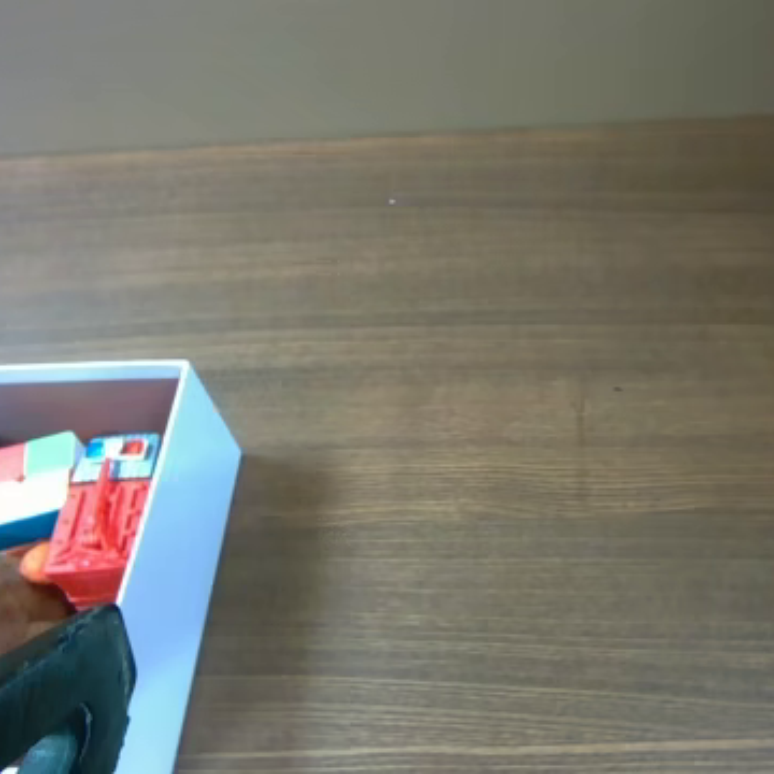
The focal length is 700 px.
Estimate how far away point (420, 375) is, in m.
0.467
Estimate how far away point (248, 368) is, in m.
0.475
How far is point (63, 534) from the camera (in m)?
0.332
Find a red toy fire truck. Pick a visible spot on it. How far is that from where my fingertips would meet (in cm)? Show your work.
Where the fingertips would meet: at (480, 640), depth: about 9.5 cm
Red toy fire truck: at (112, 474), depth: about 34.9 cm
Ahead = object depth - fingertip depth = 34.9 - 9.5 = 25.4 cm
Right of the fingertips: about -18.5 cm
Down from the fingertips: about 1.0 cm
Distance = sqrt(ahead^2 + right^2 + down^2) = sqrt(25.4^2 + (-18.5)^2 + 1.0^2) = 31.4 cm
